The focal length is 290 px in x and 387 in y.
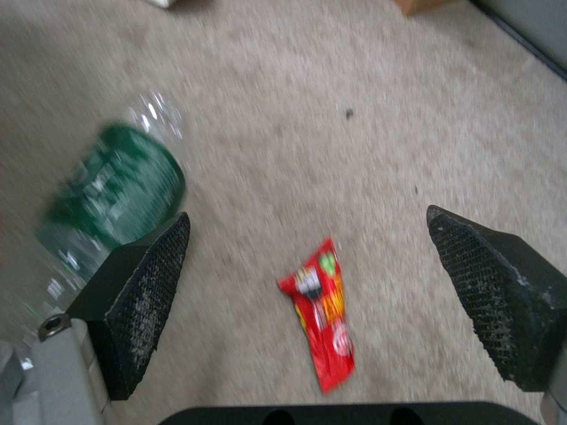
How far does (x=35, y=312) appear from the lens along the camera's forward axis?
0.17 meters

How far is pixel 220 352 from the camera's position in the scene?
0.608 feet

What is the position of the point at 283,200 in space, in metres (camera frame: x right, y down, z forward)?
(-0.001, -0.007, 0.255)

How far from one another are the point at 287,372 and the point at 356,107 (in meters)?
0.25

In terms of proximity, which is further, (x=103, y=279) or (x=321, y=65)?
(x=321, y=65)

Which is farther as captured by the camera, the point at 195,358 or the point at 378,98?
the point at 378,98

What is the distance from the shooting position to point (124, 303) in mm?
76

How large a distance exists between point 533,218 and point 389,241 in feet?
0.72

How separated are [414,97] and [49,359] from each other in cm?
43.2

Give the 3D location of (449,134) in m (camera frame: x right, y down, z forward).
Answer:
(0.218, -0.076, 0.378)

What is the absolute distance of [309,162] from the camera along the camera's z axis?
285 millimetres

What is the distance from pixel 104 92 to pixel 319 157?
205mm

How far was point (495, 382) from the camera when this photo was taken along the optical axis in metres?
0.23

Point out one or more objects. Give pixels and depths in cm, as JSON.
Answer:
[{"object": "green label", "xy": [113, 189], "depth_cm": 14.7}]

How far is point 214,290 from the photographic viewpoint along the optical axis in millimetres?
202

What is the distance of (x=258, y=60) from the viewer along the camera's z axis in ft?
1.11

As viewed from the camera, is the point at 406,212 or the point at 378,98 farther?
the point at 378,98

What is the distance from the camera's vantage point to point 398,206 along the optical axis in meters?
0.29
